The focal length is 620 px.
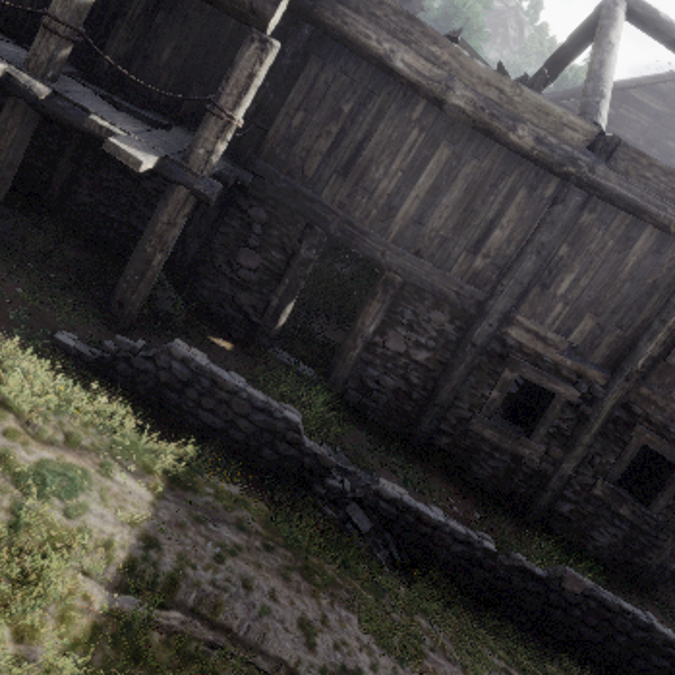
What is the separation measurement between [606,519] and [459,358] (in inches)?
158

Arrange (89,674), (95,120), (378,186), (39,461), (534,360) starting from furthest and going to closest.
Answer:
(534,360)
(378,186)
(95,120)
(39,461)
(89,674)

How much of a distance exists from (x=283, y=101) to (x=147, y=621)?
25.5 ft

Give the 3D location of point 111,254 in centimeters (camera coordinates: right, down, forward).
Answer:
(-351, -127, 922)

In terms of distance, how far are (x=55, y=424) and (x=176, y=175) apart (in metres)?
3.66

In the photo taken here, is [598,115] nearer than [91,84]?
No

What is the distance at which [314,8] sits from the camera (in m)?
9.20

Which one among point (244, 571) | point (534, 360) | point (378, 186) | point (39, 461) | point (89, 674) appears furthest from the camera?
point (534, 360)

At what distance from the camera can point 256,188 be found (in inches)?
394

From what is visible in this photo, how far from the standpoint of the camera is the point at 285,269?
405 inches

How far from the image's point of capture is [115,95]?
8980 millimetres

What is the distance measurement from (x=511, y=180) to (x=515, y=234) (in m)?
0.83

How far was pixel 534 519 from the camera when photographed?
11.2 m

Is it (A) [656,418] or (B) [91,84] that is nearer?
(B) [91,84]

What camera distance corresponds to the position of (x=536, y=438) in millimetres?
10953

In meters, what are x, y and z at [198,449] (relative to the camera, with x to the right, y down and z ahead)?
(-1.62, 1.29, 6.92)

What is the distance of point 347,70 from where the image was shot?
9.58 m

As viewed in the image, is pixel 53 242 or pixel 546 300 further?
pixel 546 300

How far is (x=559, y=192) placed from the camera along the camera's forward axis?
1002cm

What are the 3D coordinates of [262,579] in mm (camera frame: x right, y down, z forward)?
(-721, 2245, 5620)

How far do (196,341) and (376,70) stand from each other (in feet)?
16.1

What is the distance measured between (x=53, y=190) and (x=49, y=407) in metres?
5.50

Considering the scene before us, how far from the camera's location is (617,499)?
36.8 feet
